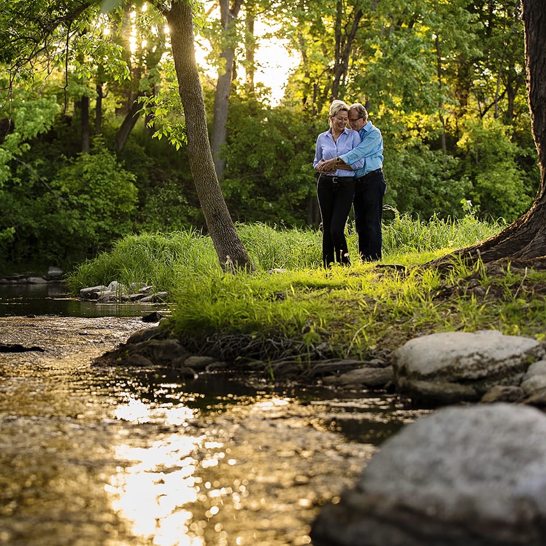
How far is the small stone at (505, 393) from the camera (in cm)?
522.3
